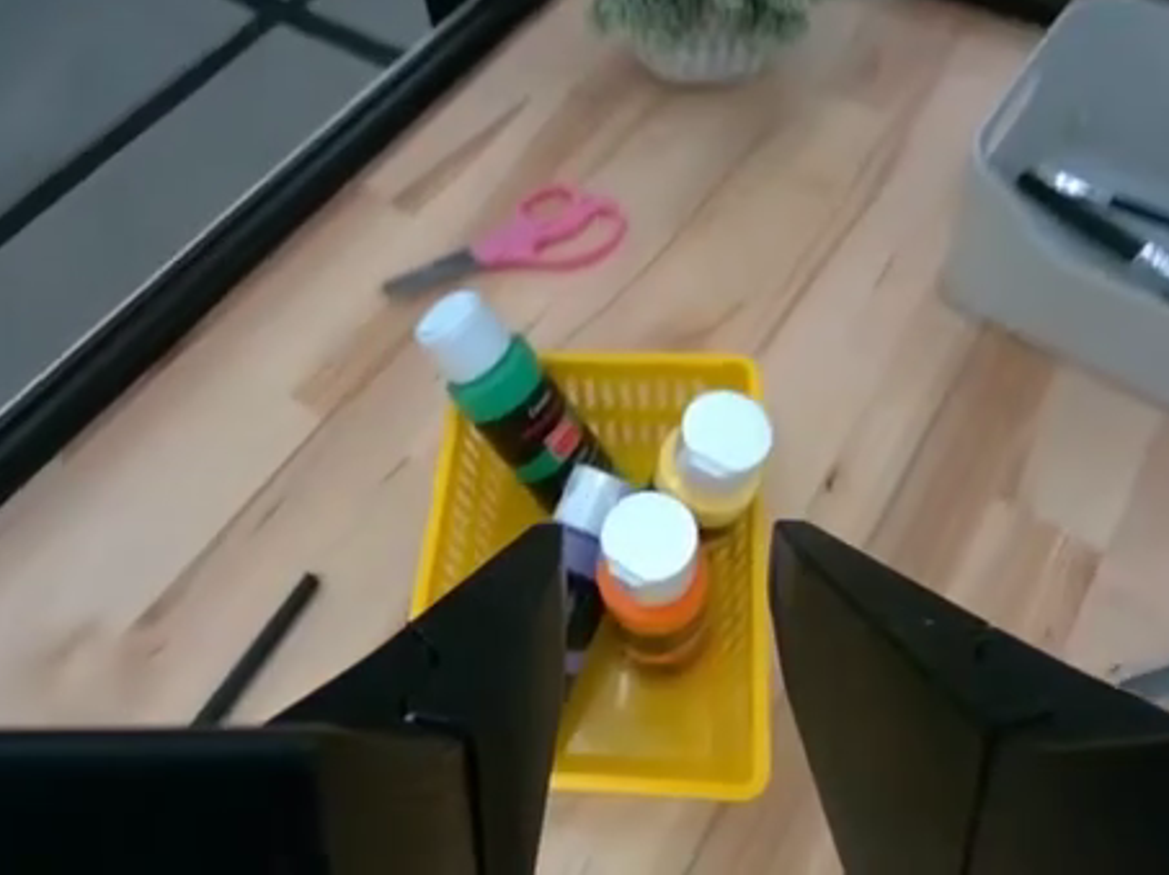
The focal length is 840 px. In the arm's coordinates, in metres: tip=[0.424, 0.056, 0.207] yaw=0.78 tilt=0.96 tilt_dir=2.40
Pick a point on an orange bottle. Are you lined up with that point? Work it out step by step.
Orange bottle: at (651, 574)
Where the gripper would land if lowered straight down: (685, 796)
Offset right in the image ~ -0.007 m
Offset up in the image ~ 0.047 m
Image right, in the arm's axes = (cos(yaw), sin(yaw)) = (cos(0.78), sin(0.78)) = (0.711, 0.703)
Image up, in the arm's axes = (-sin(yaw), cos(yaw)) = (-0.703, 0.711)
Move = offset right * image right + offset up * image up = -0.007 * (0.711, 0.703) + 0.047 * (-0.703, 0.711) = (-0.038, 0.028) m
Target = tip + move = (0.424, 0.056) + (-0.038, 0.028) = (0.386, 0.084) m
Distance to move = sqrt((-0.038)**2 + 0.028**2) = 0.047 m
Lined up (within 0.02 m)? 0.047 >= 0.02, so no
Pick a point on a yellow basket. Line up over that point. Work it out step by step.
Yellow basket: at (470, 502)
Where the gripper would land if lowered straight down: (685, 796)
Offset right in the image ~ -0.073 m
Offset up in the image ~ 0.104 m
Image right, in the arm's axes = (cos(yaw), sin(yaw)) = (cos(0.78), sin(0.78)) = (0.711, 0.703)
Image up, in the arm's axes = (-sin(yaw), cos(yaw)) = (-0.703, 0.711)
Move = offset right * image right + offset up * image up = -0.073 * (0.711, 0.703) + 0.104 * (-0.703, 0.711) = (-0.125, 0.023) m
Target = tip + move = (0.424, 0.056) + (-0.125, 0.023) = (0.299, 0.079) m
Distance to move = sqrt((-0.125)**2 + 0.023**2) = 0.127 m
Lined up before moving (within 0.02 m)? 0.127 >= 0.02, so no
